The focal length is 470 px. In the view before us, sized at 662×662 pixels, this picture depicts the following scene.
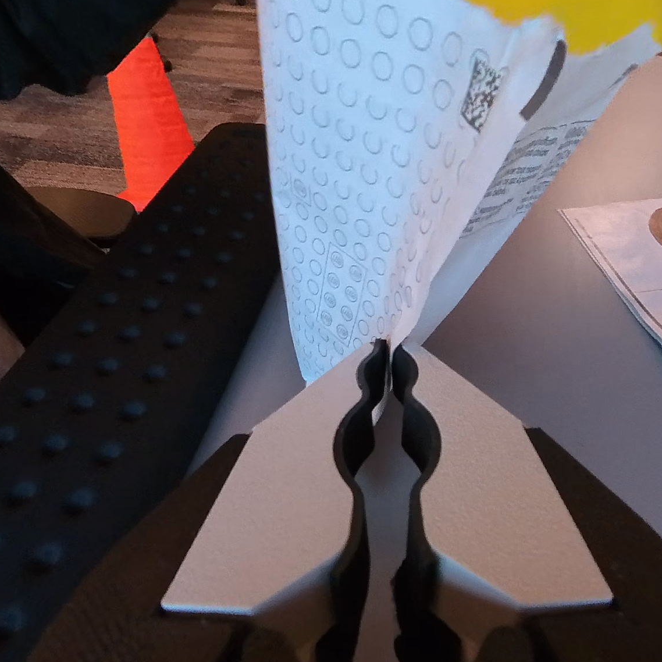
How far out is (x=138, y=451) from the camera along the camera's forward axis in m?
0.204

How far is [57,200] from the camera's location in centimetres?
53.0

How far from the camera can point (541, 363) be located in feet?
0.796

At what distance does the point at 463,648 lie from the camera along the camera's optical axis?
15.3 centimetres

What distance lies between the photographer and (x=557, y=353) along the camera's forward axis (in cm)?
24.6

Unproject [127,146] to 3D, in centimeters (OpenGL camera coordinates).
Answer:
(-54.2, 48.8, -147.1)

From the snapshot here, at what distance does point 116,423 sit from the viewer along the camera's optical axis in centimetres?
21.4

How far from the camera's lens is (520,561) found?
63mm

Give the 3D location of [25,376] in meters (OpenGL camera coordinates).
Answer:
(-0.137, -0.025, -0.237)

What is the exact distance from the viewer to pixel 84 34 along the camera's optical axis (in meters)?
0.342

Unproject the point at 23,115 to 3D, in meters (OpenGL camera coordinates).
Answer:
(-1.170, 0.810, -2.158)

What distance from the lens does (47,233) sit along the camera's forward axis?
34.2 cm
